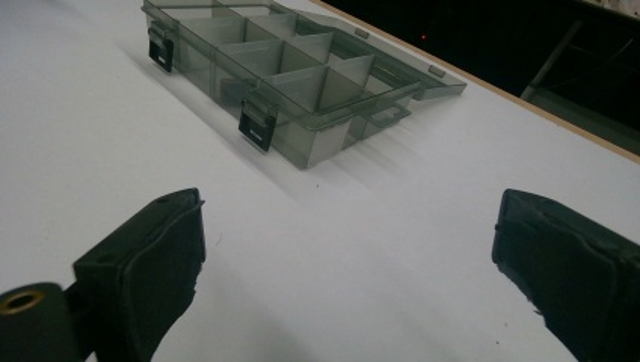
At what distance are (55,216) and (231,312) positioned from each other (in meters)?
0.092

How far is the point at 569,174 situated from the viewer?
300mm

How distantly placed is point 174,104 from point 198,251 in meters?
0.180

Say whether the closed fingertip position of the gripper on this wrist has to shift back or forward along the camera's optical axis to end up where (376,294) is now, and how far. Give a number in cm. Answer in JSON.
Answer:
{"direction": "forward", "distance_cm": 4.6}

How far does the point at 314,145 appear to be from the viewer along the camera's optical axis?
0.643ft

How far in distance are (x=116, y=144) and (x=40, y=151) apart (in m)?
0.035

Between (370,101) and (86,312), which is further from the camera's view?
(370,101)

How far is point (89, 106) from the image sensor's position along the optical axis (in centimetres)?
21.0

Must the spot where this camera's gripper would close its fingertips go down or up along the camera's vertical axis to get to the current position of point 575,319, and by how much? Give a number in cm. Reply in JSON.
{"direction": "down", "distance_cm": 2.2}

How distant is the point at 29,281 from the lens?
0.124 meters

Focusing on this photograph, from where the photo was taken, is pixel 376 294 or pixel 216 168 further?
pixel 216 168

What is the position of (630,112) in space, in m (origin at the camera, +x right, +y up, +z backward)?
(1.246, 0.274, -1.309)

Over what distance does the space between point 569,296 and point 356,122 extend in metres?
0.164

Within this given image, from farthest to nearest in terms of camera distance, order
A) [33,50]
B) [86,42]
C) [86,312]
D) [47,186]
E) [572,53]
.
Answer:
[572,53] → [86,42] → [33,50] → [47,186] → [86,312]

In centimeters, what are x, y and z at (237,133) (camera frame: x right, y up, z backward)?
(-5.6, 3.2, -22.5)

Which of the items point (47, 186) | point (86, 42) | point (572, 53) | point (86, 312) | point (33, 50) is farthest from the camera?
point (572, 53)

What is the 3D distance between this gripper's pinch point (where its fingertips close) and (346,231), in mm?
74

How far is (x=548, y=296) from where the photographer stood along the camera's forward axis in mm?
73

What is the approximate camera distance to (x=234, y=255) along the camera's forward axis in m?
0.154

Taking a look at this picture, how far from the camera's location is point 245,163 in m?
0.203

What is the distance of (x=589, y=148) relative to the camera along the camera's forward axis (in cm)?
36.4

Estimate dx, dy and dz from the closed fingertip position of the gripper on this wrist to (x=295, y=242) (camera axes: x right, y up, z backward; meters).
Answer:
(-0.021, -0.025, -0.056)

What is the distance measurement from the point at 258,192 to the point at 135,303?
0.423 feet

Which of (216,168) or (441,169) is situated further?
(441,169)

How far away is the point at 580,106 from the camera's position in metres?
1.433

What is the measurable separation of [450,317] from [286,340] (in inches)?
3.17

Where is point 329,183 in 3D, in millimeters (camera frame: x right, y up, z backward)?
(7, -2, -208)
